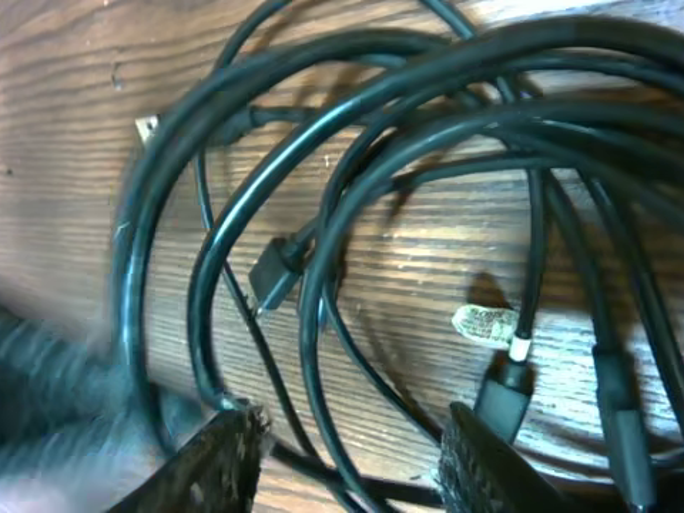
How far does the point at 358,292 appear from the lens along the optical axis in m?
0.139

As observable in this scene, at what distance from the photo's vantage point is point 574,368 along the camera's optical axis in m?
0.110

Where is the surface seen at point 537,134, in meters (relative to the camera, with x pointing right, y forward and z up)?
(0.039, 0.091, 0.024)

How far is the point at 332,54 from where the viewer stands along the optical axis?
112 mm

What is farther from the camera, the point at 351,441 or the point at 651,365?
the point at 351,441

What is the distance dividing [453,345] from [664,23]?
86mm

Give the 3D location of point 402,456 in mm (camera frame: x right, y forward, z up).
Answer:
(20, 148, -65)

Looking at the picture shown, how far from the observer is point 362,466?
16.0cm

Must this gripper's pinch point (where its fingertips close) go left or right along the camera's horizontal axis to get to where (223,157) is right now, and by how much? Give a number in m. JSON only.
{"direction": "left", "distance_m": 0.042}

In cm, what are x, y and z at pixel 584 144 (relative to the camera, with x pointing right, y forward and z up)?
(4.8, 8.9, 2.2)

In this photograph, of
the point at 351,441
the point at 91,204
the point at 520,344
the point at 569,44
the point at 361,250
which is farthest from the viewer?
the point at 91,204

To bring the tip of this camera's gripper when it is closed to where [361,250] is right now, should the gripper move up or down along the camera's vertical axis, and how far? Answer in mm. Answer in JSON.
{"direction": "up", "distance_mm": 36}

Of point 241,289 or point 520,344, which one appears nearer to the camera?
point 520,344

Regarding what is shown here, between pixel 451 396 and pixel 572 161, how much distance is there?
0.074 metres

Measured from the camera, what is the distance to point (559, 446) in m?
0.118

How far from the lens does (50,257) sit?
0.786 feet

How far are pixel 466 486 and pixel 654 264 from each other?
61mm

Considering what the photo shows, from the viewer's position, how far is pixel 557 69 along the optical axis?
8.9cm

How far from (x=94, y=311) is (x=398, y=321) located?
16.8 cm

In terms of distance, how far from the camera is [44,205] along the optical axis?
0.227 metres

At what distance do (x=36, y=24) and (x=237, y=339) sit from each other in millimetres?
152

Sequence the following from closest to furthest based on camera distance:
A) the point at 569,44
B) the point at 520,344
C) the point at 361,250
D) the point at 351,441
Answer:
the point at 569,44 → the point at 520,344 → the point at 361,250 → the point at 351,441

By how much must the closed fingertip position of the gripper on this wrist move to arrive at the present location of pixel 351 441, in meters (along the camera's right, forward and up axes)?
(0.000, 0.065, -0.029)

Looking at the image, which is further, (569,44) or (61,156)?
(61,156)

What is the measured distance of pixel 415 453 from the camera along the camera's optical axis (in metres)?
0.146

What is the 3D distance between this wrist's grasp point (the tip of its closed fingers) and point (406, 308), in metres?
0.044
